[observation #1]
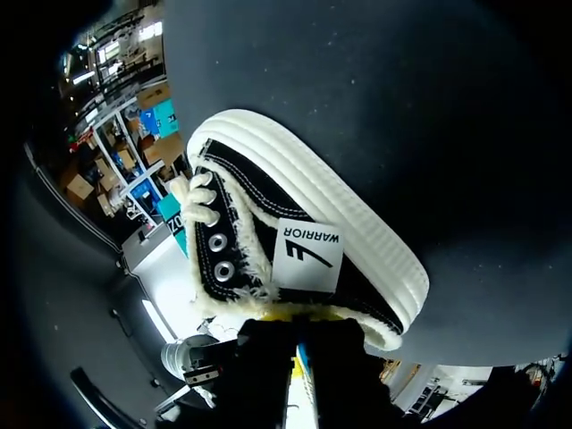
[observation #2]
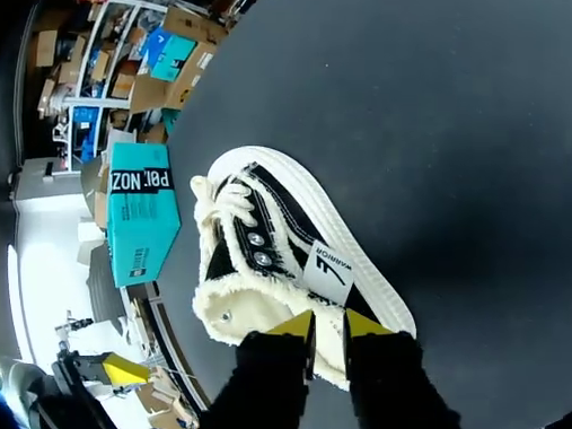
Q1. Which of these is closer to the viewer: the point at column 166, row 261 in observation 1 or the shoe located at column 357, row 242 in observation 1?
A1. The shoe located at column 357, row 242 in observation 1 is closest.

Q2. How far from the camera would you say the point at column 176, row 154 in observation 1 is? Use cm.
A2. Close to 123.3 centimeters.

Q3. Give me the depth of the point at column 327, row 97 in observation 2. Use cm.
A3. It's roughly 19.9 centimeters from the lens.

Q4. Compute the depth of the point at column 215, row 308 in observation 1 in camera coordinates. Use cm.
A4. The camera is 7.5 centimeters from the point at column 215, row 308 in observation 1.

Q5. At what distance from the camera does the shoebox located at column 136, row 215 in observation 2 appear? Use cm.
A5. The camera is 38.2 centimeters from the shoebox located at column 136, row 215 in observation 2.

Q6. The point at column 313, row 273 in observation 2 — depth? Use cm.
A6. The point at column 313, row 273 in observation 2 sits about 14.2 centimeters away.

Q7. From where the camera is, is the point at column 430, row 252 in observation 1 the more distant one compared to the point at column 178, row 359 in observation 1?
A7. No

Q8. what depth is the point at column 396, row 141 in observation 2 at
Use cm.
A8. Estimated at 15.7 centimeters.

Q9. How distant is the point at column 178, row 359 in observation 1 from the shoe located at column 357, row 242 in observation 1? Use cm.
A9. Roughly 31.0 centimeters.

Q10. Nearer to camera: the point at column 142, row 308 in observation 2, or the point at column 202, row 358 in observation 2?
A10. Looks like the point at column 202, row 358 in observation 2.

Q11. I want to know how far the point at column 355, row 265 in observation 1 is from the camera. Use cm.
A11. 9.1 centimeters or so.

